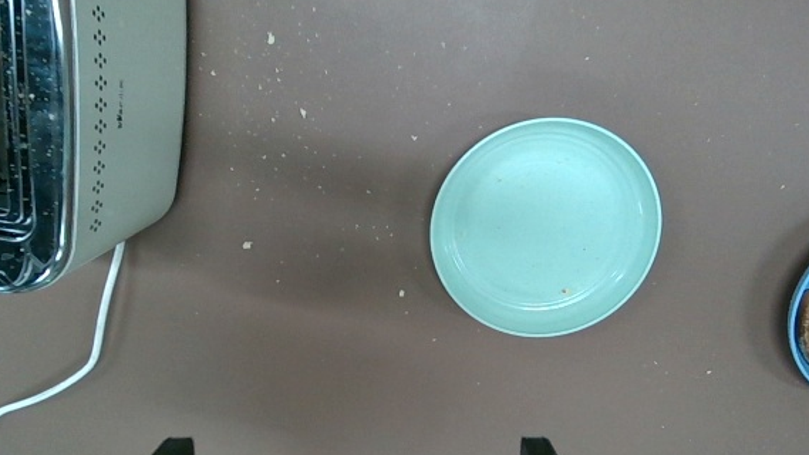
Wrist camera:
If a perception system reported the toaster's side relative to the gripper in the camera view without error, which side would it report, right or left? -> Left
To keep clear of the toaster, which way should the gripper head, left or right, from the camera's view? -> Right
